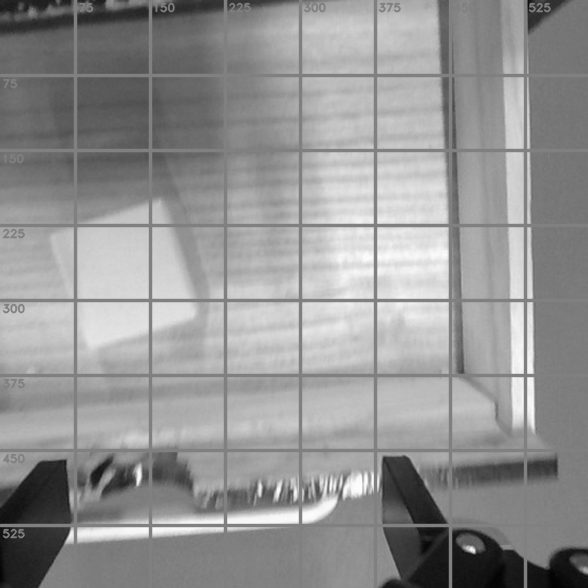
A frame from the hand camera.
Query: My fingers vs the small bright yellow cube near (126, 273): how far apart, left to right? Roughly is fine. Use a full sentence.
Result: The off-center distance of the small bright yellow cube near (126, 273) from the gripper centerline is 42mm to the left.
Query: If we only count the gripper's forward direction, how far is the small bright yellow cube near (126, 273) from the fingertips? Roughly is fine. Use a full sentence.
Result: The remaining forward travel before the fingers are even with the small bright yellow cube near (126, 273) is 54mm.
